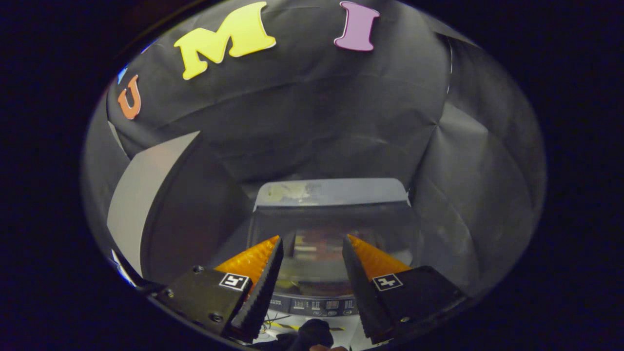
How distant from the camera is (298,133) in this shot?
26.35 inches

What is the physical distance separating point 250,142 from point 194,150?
484 mm

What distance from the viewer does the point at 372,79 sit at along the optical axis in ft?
1.382

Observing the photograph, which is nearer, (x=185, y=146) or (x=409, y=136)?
(x=185, y=146)

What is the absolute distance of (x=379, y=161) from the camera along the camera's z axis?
770 millimetres

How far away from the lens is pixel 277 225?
0.306 meters

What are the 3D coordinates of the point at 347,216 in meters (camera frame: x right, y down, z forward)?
(0.062, 0.088, 0.298)

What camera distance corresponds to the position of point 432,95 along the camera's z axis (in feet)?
1.196

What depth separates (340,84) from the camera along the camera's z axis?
1.501 feet

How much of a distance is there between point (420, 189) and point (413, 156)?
18.6cm

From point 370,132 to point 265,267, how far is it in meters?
0.701

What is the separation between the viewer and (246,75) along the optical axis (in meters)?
0.373

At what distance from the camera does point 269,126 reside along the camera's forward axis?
609 mm

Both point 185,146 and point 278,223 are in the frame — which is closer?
point 185,146

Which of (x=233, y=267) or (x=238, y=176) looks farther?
(x=238, y=176)

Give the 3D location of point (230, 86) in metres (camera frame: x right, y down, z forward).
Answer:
(-0.302, -0.371, 0.394)

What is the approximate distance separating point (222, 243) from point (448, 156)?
765 mm
